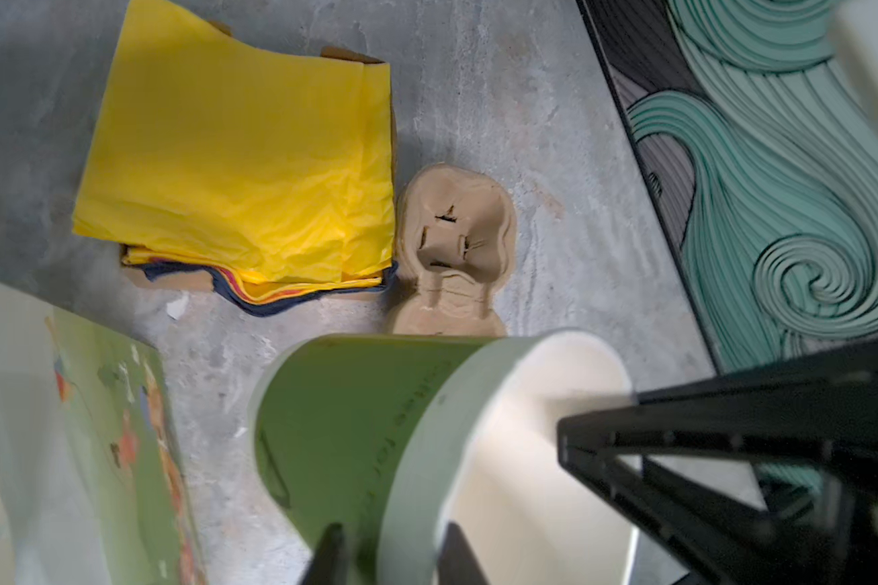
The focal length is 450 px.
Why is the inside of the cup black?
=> It isn't black, the inside of the cup is white.
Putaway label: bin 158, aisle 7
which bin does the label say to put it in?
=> The label says bin 158.
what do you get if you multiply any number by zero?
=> Zero
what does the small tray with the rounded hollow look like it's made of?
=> Molded paper pulp
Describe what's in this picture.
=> A black gripper is at a green cup with a white inside, above a grey surface with a folded yellow stack, a brown molded tray and a teal swirl-patterned piece.
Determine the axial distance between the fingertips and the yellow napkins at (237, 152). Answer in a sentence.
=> Depth-wise, along the approach, the yellow napkins at (237, 152) lie in front of the fingers by 0.323 metres.
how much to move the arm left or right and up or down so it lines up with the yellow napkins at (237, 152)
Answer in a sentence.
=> Aligning the claw with the yellow napkins at (237, 152) in the gripper frame takes 0.124 metres to the left and 0.008 metres up.
